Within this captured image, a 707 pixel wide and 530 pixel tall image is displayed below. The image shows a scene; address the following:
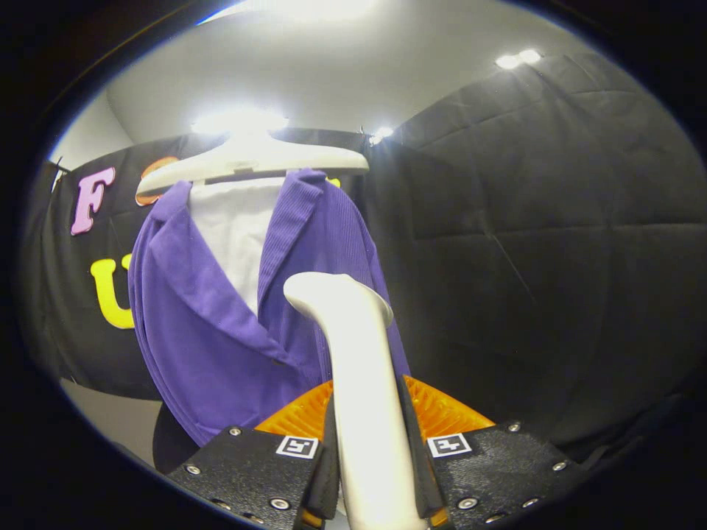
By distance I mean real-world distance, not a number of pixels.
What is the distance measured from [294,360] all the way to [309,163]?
311 mm

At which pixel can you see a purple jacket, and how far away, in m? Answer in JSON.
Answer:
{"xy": [218, 324], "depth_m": 0.226}

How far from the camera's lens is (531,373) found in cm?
43.0

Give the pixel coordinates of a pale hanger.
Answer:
[247,163]

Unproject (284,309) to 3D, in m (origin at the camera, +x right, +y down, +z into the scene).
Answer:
(-0.081, 0.059, 0.271)

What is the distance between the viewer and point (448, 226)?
69.7 cm

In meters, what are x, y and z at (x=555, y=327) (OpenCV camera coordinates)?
(0.458, 0.159, 0.389)

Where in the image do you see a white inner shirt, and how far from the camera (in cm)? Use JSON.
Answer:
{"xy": [233, 228], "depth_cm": 27.5}

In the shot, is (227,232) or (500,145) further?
(500,145)

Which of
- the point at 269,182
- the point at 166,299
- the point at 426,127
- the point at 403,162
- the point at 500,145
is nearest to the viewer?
the point at 166,299

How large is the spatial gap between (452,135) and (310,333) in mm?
770

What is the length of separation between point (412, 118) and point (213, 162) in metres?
0.834

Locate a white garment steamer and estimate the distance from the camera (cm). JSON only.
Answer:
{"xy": [358, 368], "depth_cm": 10.9}

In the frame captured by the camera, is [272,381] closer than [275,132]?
Yes

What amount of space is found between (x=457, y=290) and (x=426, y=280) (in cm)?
14.0

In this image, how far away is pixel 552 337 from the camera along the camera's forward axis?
393mm

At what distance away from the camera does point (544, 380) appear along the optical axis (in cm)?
39.0

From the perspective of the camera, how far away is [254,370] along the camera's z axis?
0.252 metres

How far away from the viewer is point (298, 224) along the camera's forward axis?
0.275 meters

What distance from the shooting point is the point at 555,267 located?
0.398m

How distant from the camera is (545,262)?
42.2 centimetres

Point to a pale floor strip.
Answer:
(115, 416)
